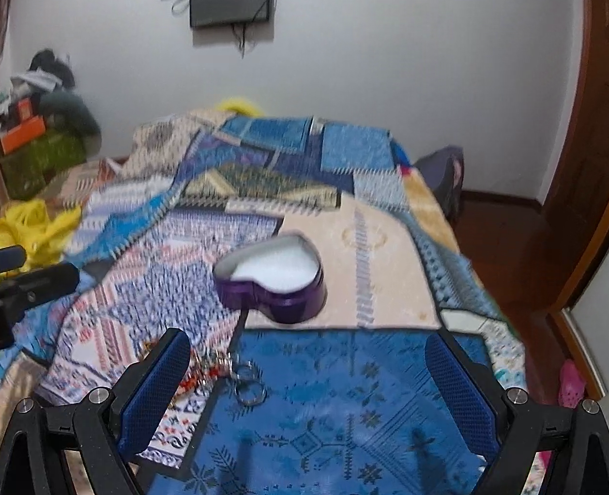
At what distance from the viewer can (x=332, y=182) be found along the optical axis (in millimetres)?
698

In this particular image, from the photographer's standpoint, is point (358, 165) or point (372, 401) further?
point (358, 165)

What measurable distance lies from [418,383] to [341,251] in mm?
175

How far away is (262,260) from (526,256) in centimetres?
167.1

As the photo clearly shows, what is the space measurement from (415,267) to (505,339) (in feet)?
0.393

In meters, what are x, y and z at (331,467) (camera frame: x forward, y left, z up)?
(0.136, -0.015, -0.124)

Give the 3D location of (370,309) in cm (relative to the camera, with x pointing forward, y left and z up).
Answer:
(24.4, -5.6, -5.2)

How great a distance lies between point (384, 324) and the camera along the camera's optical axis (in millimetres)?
228

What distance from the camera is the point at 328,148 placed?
0.785m

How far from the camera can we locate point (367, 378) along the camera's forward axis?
0.188 m

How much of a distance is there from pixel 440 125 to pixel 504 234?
0.742 meters

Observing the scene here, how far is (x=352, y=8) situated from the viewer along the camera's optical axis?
1.089 m

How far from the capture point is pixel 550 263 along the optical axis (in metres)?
1.286

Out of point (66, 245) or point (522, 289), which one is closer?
point (66, 245)

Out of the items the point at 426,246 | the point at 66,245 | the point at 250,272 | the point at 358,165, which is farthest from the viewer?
the point at 358,165

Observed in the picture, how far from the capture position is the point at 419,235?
36.8 centimetres

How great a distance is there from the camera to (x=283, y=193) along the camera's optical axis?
1.443 ft

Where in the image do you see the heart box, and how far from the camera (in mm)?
(273,278), 264 mm

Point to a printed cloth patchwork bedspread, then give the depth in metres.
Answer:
[339,440], 0.152 metres
